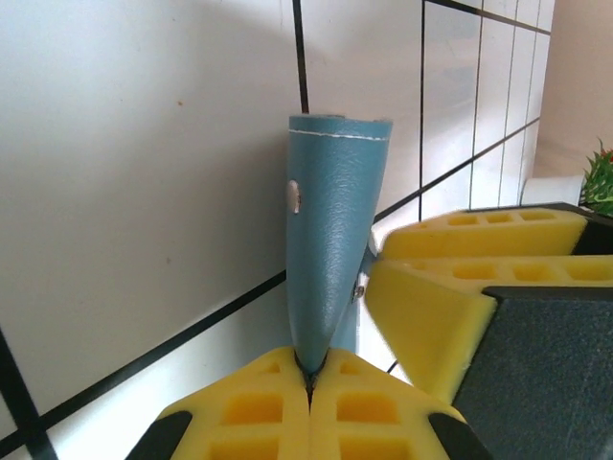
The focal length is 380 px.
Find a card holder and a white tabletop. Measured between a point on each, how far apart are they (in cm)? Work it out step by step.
Card holder: pixel (331, 230), depth ≈ 7.4 cm
White tabletop: pixel (144, 192), depth ≈ 9.0 cm
Offset in the image plane ≈ 4.4 cm
Depth offset = 9.0 - 7.4 = 1.6 cm
Total distance = √(offset in the image plane² + depth offset²) = √(4.4² + 1.6²) = 4.7 cm
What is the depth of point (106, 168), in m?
0.082
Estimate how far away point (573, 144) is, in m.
0.532
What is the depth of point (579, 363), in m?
0.078
